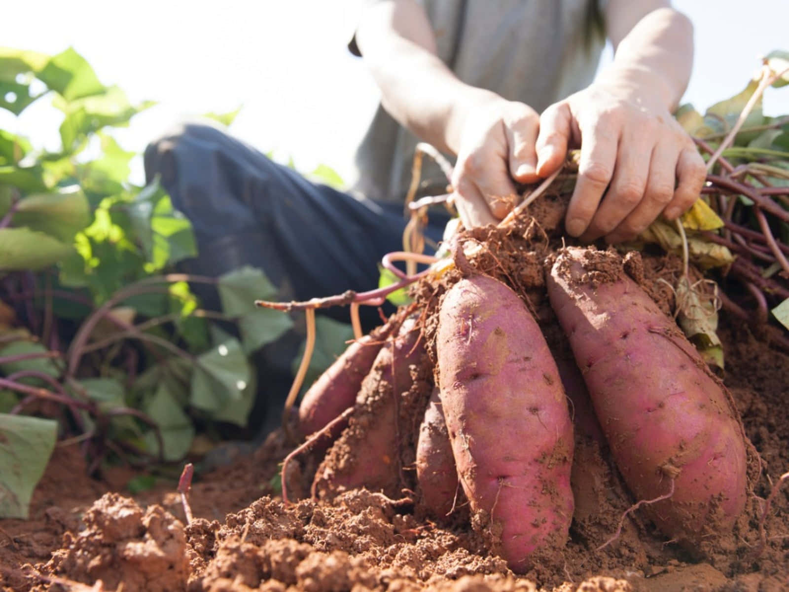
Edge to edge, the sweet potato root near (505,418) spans 6.7 cm.
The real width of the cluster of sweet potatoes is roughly 25.1 cm.
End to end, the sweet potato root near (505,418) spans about 16.7 cm.
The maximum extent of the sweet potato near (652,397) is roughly 18.2 cm.
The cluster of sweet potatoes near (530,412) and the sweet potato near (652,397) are 6.9 cm apart.
